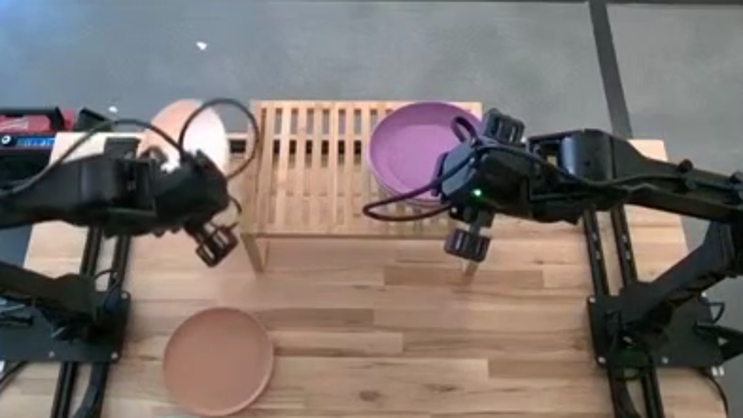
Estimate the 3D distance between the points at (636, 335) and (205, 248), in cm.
65.7
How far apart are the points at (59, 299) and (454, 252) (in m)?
0.577
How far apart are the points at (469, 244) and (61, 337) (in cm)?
65.1
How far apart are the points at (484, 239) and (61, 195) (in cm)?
49.2
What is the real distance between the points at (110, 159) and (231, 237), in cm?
20.0
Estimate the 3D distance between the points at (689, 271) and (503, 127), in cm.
31.5
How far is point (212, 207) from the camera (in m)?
0.702
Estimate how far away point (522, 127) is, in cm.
73.9
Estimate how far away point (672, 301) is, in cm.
84.3
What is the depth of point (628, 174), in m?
0.583
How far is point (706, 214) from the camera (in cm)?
62.1
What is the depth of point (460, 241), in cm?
73.2
